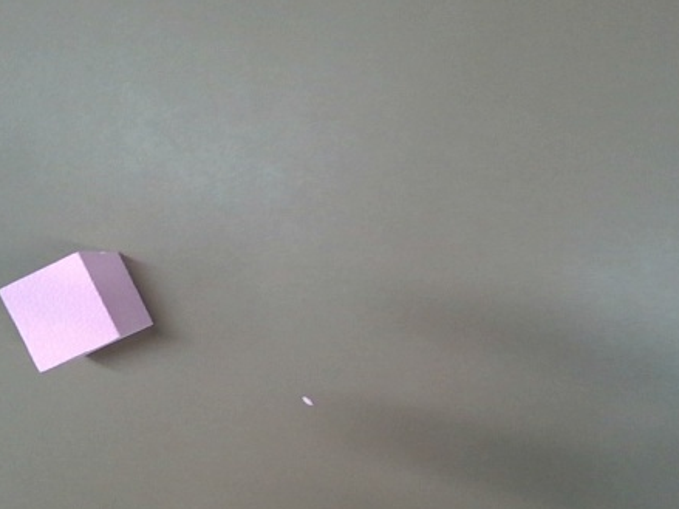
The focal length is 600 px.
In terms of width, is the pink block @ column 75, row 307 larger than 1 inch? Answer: yes
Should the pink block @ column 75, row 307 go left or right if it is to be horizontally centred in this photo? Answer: right
